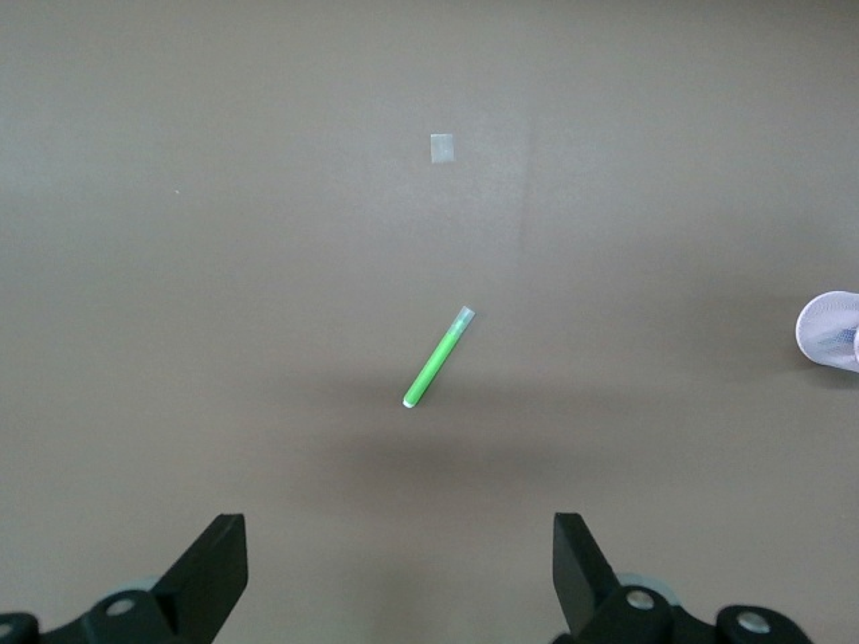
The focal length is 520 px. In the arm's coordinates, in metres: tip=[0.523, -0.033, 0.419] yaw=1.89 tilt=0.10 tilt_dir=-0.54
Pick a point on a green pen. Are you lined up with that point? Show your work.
Green pen: at (466, 314)
Going straight down, the gripper lands at: (452, 326)
Error right in the image ≈ 0.015 m
Error up in the image ≈ 0.012 m
Image right, in the arm's axes = (cos(yaw), sin(yaw)) = (cos(1.89), sin(1.89)) = (-0.314, 0.949)
Image up, in the arm's axes = (-sin(yaw), cos(yaw)) = (-0.949, -0.314)
Move = error right × image right + error up × image up = 0.015 × (-0.314, 0.949) + 0.012 × (-0.949, -0.314) = (-0.016, 0.010) m
Goal = tip + move = (0.523, -0.033) + (-0.016, 0.010) = (0.507, -0.023) m
Distance to move = √((-0.016)² + 0.010²) = 0.019 m
Lined up (within 0.02 m)? 0.019 < 0.02, so yes
